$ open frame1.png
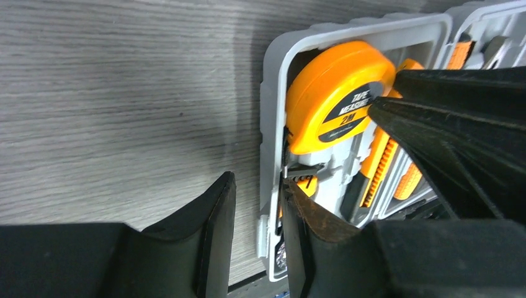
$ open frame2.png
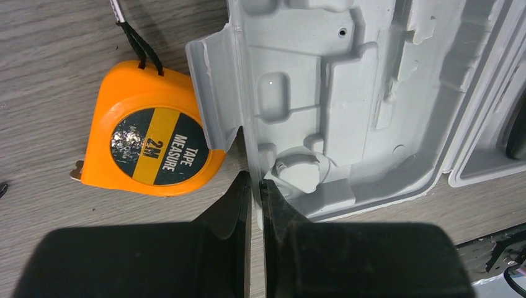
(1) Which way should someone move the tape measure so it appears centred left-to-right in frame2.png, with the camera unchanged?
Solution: right
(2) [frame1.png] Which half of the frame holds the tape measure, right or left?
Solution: right
